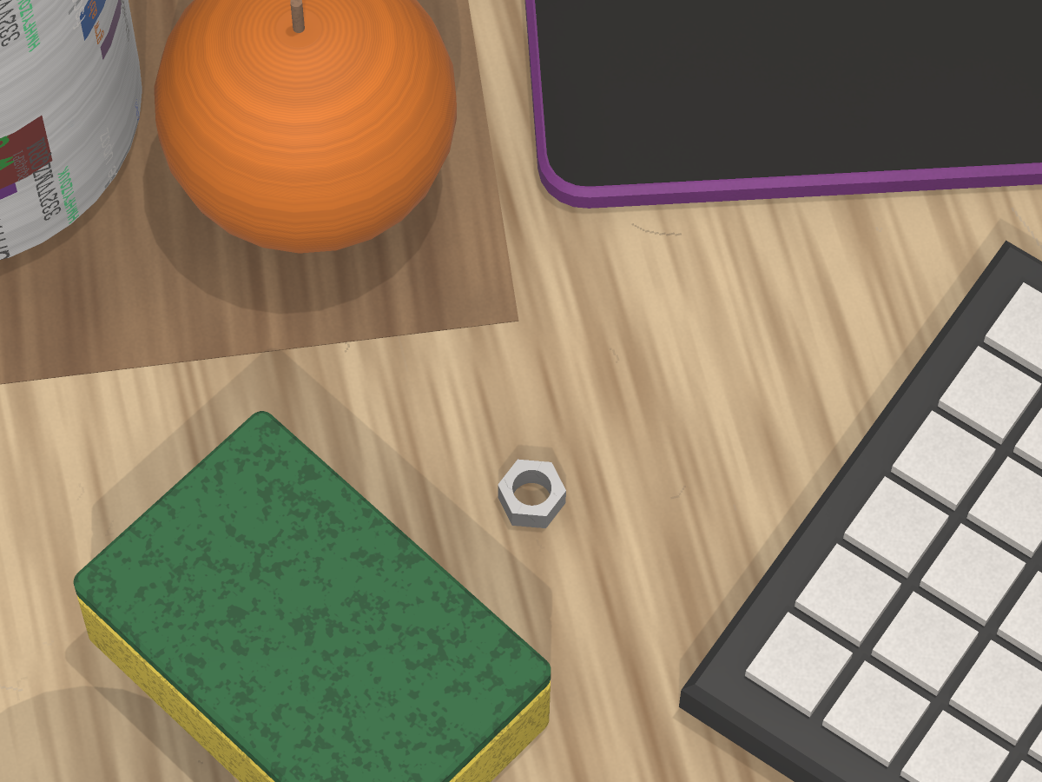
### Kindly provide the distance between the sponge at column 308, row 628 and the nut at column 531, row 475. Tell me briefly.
Best guess: 71 millimeters.

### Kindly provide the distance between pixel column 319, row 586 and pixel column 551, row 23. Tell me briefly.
Best guess: 160 millimeters.

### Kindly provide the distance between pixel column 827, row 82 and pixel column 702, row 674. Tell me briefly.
Best guess: 151 millimeters.

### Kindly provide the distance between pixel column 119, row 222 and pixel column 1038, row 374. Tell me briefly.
Best guess: 208 millimeters.

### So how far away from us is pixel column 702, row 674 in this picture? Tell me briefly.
Approximately 708 millimeters.

